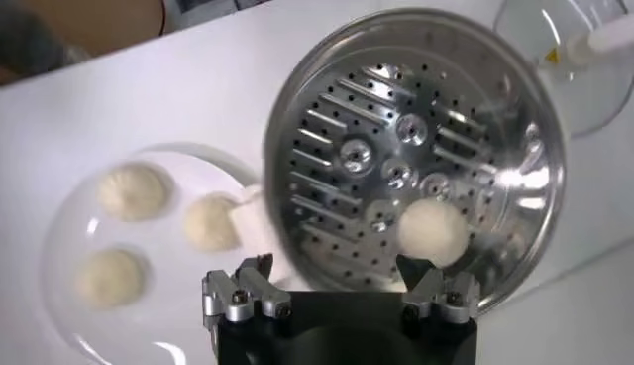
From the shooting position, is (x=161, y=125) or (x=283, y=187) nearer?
(x=283, y=187)

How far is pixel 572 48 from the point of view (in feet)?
1.752

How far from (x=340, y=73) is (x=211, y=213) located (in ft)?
0.880

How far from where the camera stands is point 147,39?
1.175m

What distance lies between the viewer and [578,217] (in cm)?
57.7

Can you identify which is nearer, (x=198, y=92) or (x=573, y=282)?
(x=198, y=92)

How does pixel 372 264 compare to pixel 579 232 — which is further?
pixel 579 232

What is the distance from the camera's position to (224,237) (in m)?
0.473

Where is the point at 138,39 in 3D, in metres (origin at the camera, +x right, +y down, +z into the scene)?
(-0.666, -0.527, 1.173)

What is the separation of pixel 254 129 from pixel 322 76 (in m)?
0.176

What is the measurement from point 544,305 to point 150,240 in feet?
2.167

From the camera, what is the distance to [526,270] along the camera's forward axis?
310mm

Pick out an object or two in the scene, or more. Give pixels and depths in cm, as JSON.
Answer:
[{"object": "steamer", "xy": [415, 150], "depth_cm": 37.4}, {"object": "plate", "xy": [59, 267], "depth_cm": 44.1}]

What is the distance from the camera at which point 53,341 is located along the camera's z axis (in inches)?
17.84

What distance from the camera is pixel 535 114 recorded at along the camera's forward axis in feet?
1.085

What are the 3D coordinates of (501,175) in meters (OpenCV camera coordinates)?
(0.217, -0.011, 0.386)

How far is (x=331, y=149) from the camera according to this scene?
36.2cm

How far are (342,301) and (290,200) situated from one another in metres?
0.212
